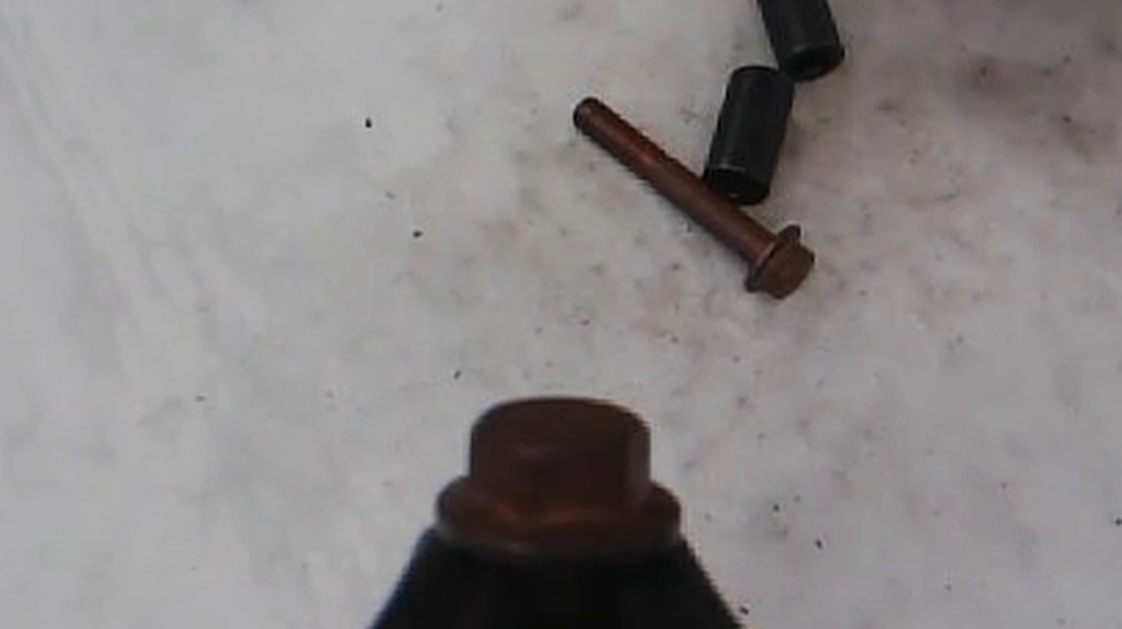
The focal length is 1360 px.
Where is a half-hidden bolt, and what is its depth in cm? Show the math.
Pixel: (779, 264)
Opposite edges: (594, 144), (806, 279)
Apparent size = √((806 − 594)² + (279 − 144)²) = 251 px
Real size ≈ 6.7 cm
Depth = focal length × real size / apparent size = 1360 × 6.7 / 251 = 36.3 cm
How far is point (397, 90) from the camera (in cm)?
36.5
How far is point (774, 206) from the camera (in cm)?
35.5
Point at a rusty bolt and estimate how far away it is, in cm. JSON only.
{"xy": [558, 486], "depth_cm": 10.4}
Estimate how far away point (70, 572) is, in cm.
30.1
